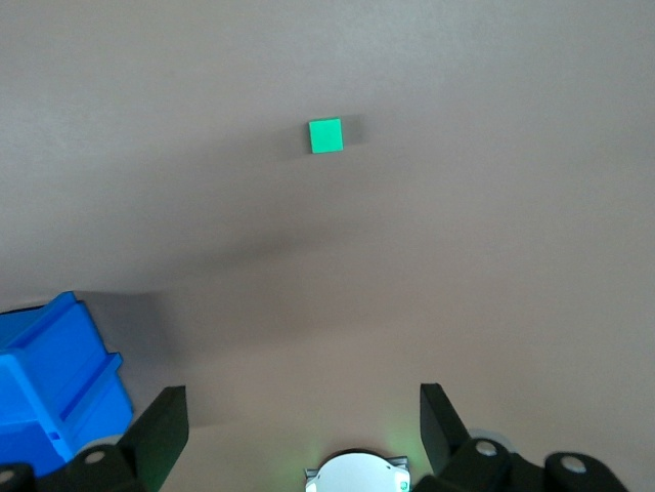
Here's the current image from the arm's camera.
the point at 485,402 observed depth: 64.2 cm
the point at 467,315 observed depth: 57.7 cm
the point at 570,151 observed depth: 48.3 cm
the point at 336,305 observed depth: 57.6 cm
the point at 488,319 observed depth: 58.0 cm
